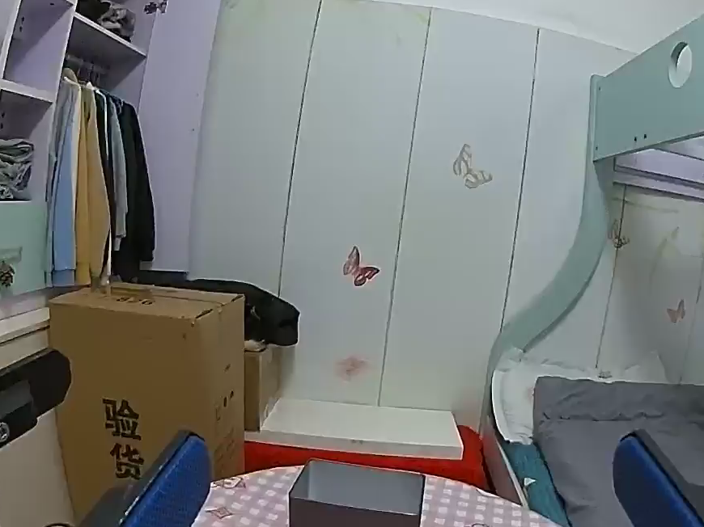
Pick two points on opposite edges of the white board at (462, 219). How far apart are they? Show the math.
True span: about 38.8 cm
Opposite edges: (404, 211), (514, 226)
Span in the image = sqrt((514 - 404)^2 + (226 - 211)^2) = 111 px
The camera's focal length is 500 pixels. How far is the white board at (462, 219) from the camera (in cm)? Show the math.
Depth = focal length * true span / span in the image = 500 * 38.8 / 111 = 174.8 cm
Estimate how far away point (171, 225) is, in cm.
158.8
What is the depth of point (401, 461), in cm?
145.7
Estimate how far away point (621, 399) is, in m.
1.469
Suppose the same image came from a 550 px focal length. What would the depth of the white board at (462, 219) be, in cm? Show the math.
Depth = focal length * true span / span in the image = 550 * 38.8 / 111 = 192.3 cm
